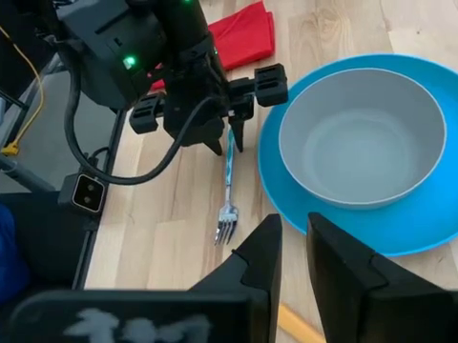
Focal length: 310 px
<question>Which direction, right or left, would a robot push the plate at pixel column 405, row 228 to get it to the orange handle at pixel column 292, row 323?
A) left
B) right</question>
<answer>A</answer>
<question>how far and which way, in camera directions (left/right, up/down, forward/back), is the orange handle at pixel column 292, row 323 from the thin silver fork at pixel column 228, row 213?
A) 3 inches right, then 4 inches down, then 3 inches back
B) 3 inches left, then 4 inches up, then 3 inches back
C) 3 inches right, then 4 inches up, then 3 inches back
D) 3 inches left, then 4 inches down, then 3 inches back</question>
<answer>A</answer>
<question>Moving the bowl at pixel column 362, row 134 horizontally to reach the thin silver fork at pixel column 228, row 213: right or left?
A) left
B) right</question>
<answer>A</answer>
<question>Avoiding the plate at pixel column 405, row 228: gripper up or down in frame?
A) down
B) up</question>
<answer>B</answer>
